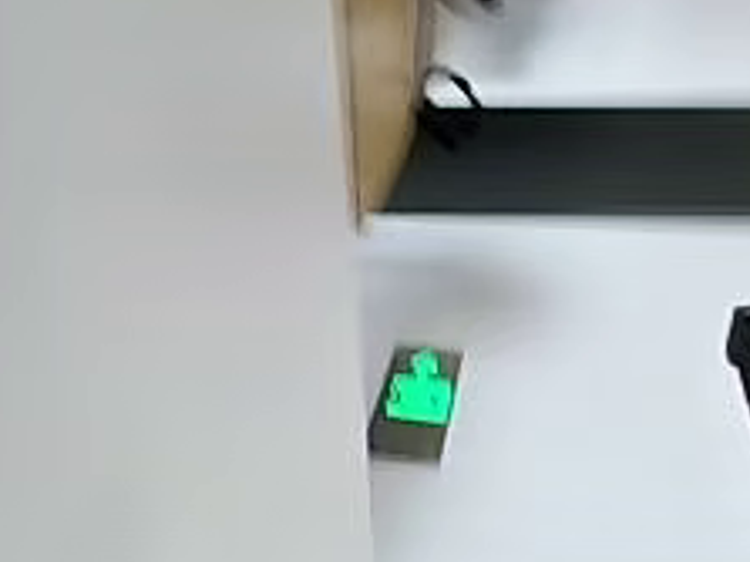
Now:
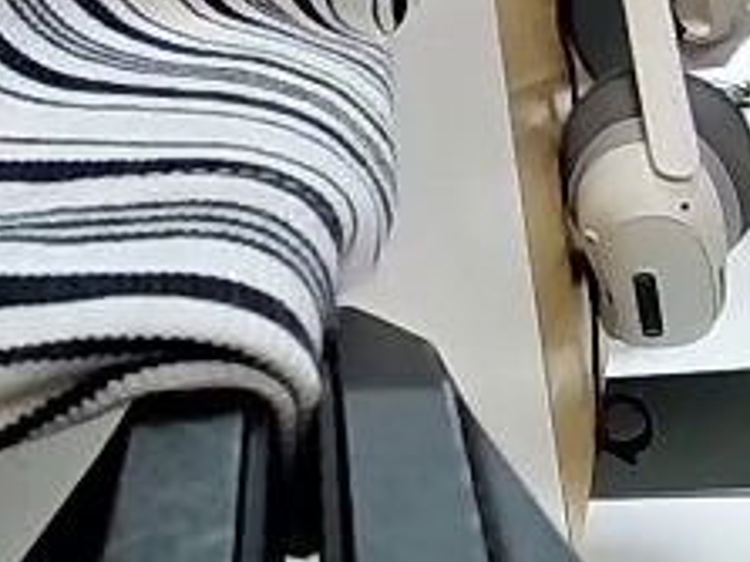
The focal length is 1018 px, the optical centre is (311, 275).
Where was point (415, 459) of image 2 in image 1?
moved
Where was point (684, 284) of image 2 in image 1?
out of view
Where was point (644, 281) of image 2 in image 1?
out of view
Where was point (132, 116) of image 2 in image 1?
out of view
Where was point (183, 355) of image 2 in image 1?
out of view
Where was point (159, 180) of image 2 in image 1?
out of view
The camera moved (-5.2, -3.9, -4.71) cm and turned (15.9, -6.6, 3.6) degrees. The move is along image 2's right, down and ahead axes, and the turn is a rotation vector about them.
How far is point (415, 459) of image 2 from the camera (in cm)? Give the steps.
In image 1: it moved, so can't triangulate
Depth by eye ≈ 7.0 cm
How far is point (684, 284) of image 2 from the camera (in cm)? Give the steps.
In image 1: out of view, so can't triangulate
Depth by eye ≈ 57.6 cm
